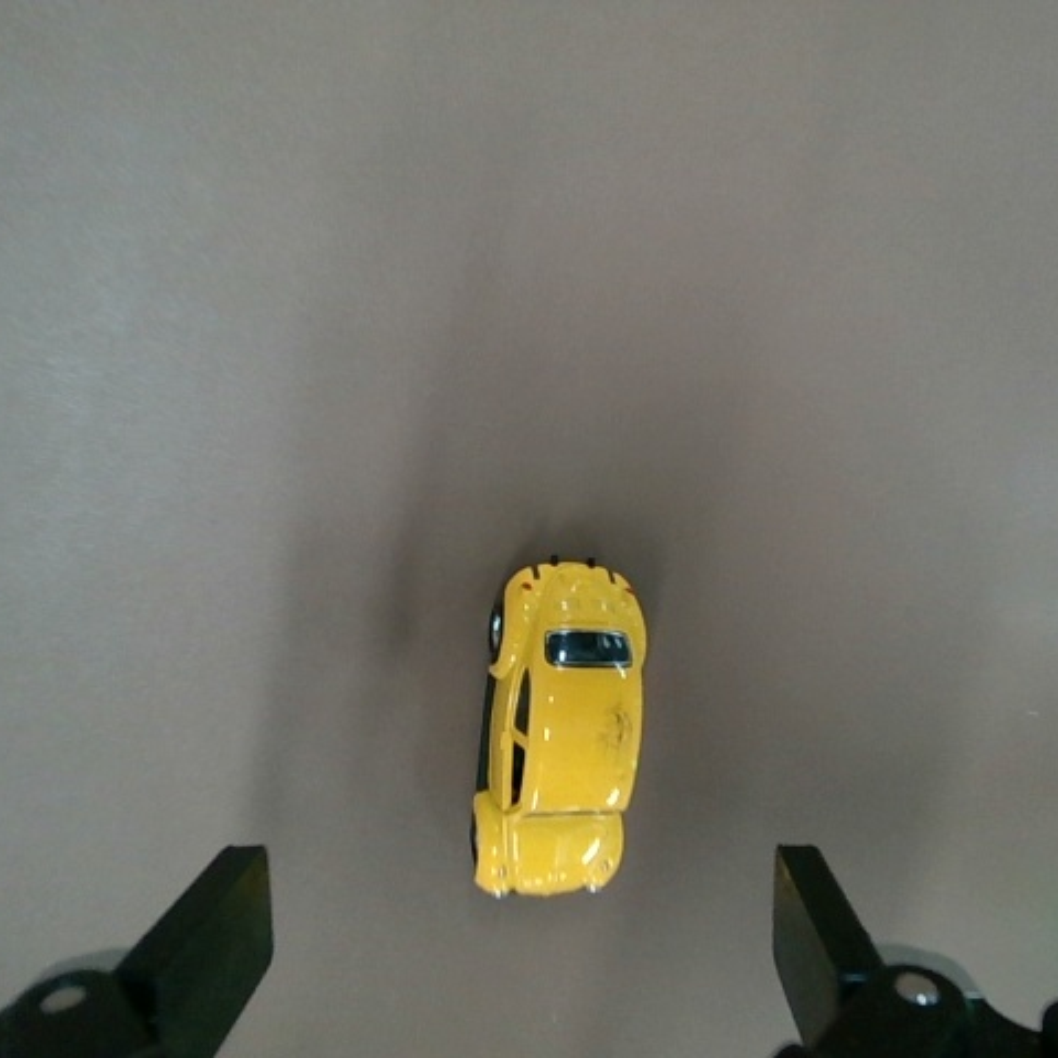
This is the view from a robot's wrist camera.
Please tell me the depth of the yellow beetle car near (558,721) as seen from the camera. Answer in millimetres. 237
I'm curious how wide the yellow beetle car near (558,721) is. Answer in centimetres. 4.7
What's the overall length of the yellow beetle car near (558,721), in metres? 0.101
